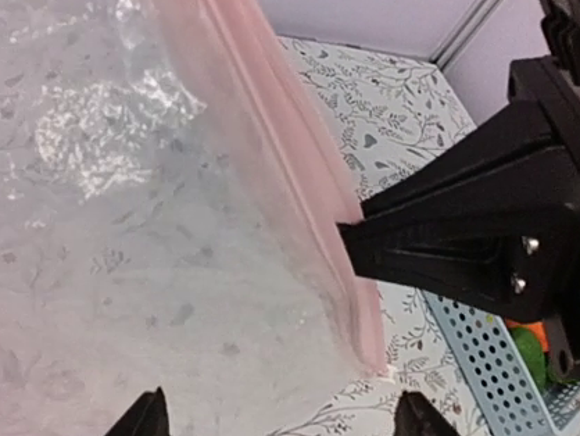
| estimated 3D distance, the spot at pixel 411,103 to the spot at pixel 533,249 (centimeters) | 63.2 |
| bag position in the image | 77,195 |
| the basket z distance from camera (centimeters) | 44.6 |
